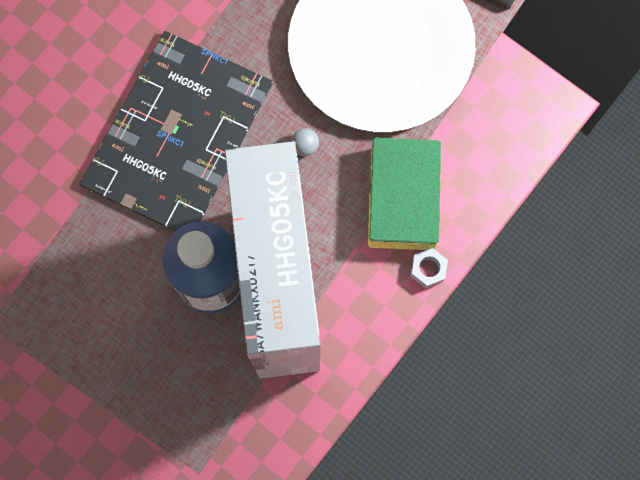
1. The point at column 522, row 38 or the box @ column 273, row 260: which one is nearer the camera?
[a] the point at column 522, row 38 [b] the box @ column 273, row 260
b
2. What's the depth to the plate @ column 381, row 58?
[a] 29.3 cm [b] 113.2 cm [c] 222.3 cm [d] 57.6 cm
b
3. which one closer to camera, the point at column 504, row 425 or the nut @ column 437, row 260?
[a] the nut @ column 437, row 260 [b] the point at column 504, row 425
a
